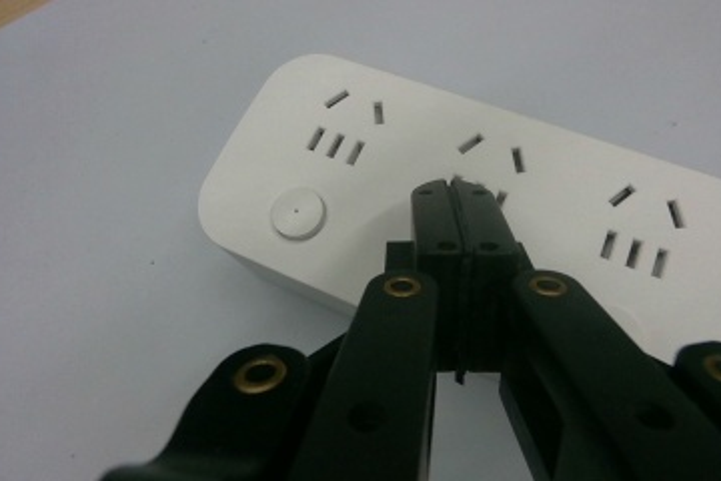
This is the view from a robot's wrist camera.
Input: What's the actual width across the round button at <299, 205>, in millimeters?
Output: 14 mm.
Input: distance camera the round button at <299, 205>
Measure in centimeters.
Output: 11.6 cm.
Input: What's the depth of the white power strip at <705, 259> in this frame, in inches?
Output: 4.2 in.
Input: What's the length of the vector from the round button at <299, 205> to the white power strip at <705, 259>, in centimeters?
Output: 10.4 cm.
